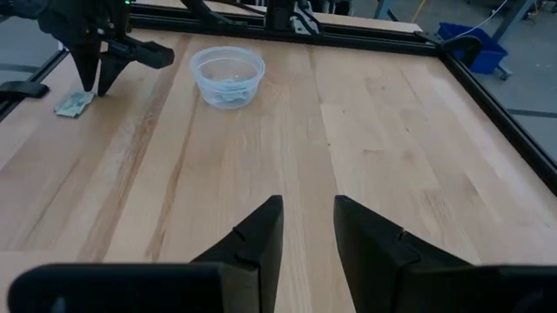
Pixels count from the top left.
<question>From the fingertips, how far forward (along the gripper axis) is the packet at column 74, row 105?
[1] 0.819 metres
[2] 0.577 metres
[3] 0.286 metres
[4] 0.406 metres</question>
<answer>[3]</answer>
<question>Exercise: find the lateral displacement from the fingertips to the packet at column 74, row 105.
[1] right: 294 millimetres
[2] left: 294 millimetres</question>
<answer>[2]</answer>
